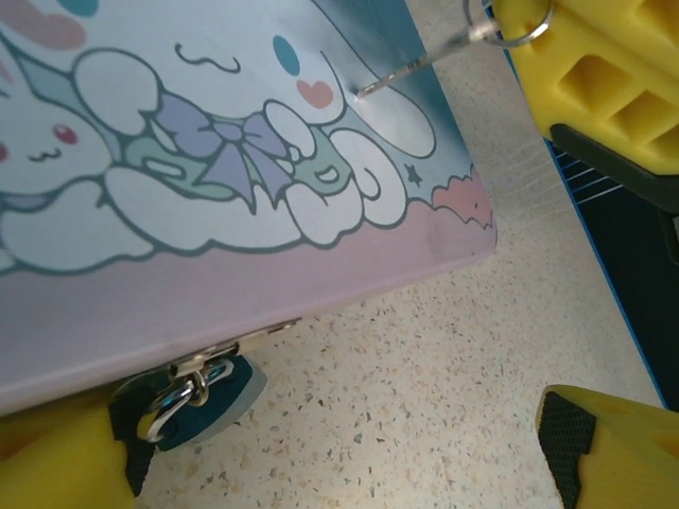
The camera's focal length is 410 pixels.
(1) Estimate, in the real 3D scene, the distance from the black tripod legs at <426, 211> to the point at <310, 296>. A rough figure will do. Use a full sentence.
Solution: I don't see any black tripod legs in this image.
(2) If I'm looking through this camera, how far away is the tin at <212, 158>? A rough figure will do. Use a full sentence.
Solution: The tin at <212, 158> has a depth from the camera of 2 inches.
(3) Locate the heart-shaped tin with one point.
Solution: I don't see any heart-shaped tin in this image.
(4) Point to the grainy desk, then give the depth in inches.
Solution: <424, 404>, 7 inches
